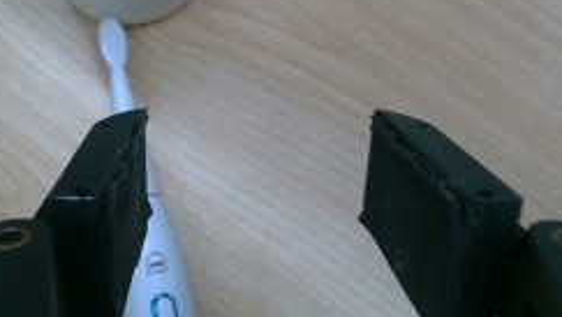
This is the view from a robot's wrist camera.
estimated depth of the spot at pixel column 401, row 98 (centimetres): 22.6
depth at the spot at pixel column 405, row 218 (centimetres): 9.0
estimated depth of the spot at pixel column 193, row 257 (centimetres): 19.4
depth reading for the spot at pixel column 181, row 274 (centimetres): 17.7
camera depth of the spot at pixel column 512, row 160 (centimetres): 22.6
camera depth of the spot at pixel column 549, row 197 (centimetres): 22.3
